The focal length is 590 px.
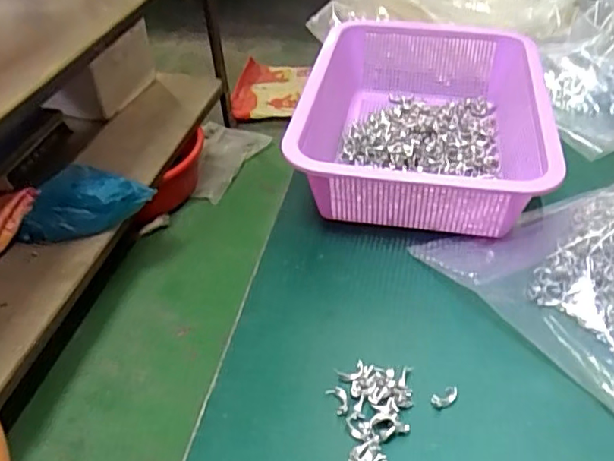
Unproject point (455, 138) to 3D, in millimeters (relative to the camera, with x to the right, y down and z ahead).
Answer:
(147, -91, 575)

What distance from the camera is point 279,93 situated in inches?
82.24

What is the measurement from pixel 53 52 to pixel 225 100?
2.536 feet

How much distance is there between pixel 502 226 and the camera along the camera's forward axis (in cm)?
49.7

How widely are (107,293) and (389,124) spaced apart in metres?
1.122

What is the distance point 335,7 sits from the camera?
2.470 feet

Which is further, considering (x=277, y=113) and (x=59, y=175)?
(x=277, y=113)

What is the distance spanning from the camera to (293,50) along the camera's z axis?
2.262m

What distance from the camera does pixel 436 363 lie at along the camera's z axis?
39.9 cm

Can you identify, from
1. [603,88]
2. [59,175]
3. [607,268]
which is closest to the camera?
[607,268]

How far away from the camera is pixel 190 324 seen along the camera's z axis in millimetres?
1395

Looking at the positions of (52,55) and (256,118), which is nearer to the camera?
(52,55)

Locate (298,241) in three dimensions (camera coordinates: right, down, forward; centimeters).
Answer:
(-0.7, 0.9, 50.8)

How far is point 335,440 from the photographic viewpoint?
1.209 ft

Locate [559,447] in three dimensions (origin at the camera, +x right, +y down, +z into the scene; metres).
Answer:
(0.158, 0.135, 0.359)

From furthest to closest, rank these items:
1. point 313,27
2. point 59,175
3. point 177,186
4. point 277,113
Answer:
1. point 277,113
2. point 177,186
3. point 59,175
4. point 313,27

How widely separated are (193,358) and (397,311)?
95.5 cm

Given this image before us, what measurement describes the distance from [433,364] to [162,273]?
1.227m

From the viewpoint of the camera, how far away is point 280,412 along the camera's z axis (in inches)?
15.08

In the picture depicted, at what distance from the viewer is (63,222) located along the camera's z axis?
1.281m

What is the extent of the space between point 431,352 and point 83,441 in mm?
992

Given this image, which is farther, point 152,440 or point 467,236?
point 152,440

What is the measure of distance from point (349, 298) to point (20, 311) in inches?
36.43
